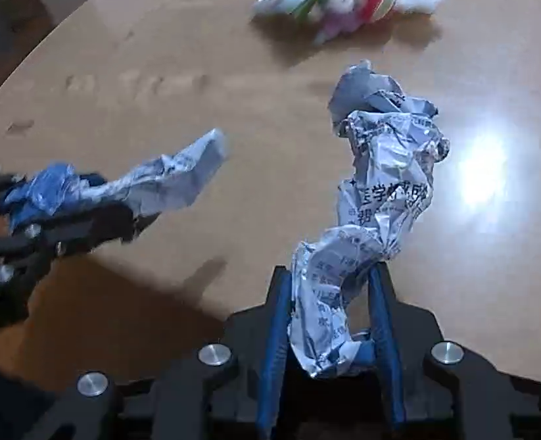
Figure out whether the spot at column 463, row 54 or the spot at column 446, row 273 is nearer the camera. the spot at column 446, row 273
Figure out whether the spot at column 180, row 225 or the spot at column 247, row 66 is nearer the camera. the spot at column 180, row 225
Figure out whether the spot at column 411, row 214 or the spot at column 242, row 233 is nearer the camera. the spot at column 411, row 214
how far away is the spot at column 411, row 214 from the spot at column 463, row 54
[cm] 19.9cm
Quick one: depth of the spot at column 265, row 290, in cm? 20.9cm
Calculate the distance from the spot at column 180, row 225 to the spot at column 242, row 233. [cm] 4.6cm
Estimate the real-world distance between the spot at column 446, row 273 and the spot at column 247, row 66. [cm] 23.8cm
